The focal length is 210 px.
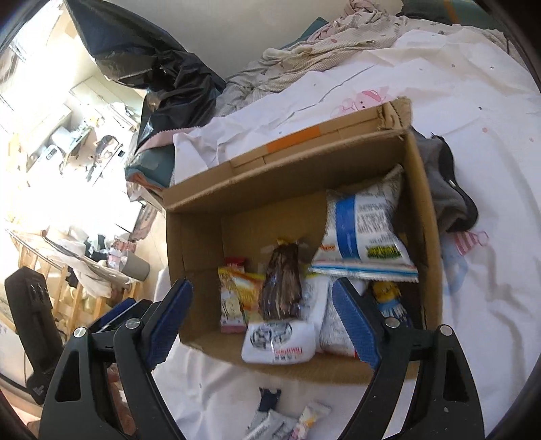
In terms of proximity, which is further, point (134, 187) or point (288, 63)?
point (134, 187)

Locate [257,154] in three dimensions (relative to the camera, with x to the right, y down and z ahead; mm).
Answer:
(-9, -128, 361)

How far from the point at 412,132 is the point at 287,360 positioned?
207 mm

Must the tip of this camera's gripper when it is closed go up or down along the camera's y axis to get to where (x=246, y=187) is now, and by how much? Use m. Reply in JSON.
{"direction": "up", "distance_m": 0.074}

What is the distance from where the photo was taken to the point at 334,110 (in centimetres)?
40.4

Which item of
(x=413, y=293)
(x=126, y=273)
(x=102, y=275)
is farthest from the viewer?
(x=126, y=273)

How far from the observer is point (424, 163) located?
0.179 m

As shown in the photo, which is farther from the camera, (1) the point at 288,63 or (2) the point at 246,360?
(1) the point at 288,63

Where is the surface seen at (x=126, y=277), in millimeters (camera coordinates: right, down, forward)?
(-1067, 407, 1353)

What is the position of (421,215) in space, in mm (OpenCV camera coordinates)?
(123, -8, 127)

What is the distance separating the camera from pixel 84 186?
193.2 cm

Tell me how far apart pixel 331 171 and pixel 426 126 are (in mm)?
253

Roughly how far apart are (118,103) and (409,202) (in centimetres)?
361.7

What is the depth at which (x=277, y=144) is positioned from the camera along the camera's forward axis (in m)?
0.338

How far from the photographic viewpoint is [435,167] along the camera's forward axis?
0.587ft

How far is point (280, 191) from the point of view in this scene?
23.3cm

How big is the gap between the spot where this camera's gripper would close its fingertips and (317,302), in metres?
0.081

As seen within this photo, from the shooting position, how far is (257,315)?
0.714 ft

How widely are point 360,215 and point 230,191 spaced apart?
13.0 centimetres

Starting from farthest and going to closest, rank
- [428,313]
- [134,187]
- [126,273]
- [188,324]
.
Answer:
[126,273] > [134,187] > [188,324] > [428,313]

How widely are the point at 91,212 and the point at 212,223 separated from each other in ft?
8.461

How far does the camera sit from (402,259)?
0.132 m

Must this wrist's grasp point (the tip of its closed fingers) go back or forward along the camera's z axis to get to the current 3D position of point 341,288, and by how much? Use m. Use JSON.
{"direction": "back", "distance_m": 0.031}

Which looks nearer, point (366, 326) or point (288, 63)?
point (366, 326)

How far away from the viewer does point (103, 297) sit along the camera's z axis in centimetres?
121.0

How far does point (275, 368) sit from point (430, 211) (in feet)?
0.601

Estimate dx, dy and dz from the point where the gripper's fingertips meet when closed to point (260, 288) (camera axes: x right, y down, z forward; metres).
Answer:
(-0.003, 0.034, 0.095)
